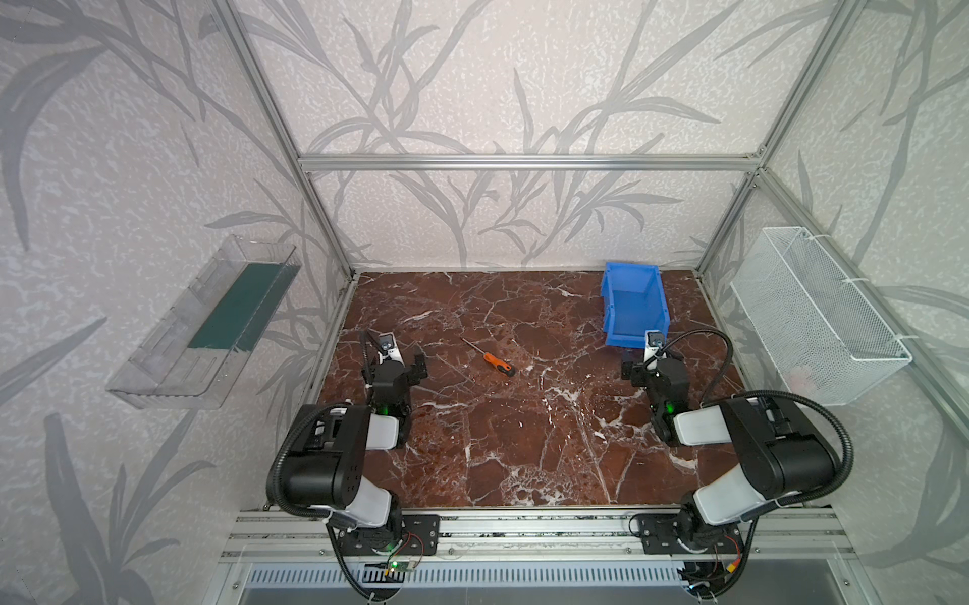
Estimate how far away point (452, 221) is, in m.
1.131
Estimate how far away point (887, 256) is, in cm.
67.6
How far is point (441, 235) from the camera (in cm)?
116.9
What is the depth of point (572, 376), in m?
0.991
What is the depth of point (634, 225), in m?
1.161
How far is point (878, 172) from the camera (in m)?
0.689
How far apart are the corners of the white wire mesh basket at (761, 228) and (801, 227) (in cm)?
9.6
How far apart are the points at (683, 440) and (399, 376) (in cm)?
54.5
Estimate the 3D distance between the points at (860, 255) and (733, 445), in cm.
51.6
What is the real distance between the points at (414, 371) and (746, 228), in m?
0.998
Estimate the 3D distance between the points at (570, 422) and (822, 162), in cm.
80.9
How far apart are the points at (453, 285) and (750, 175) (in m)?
0.895
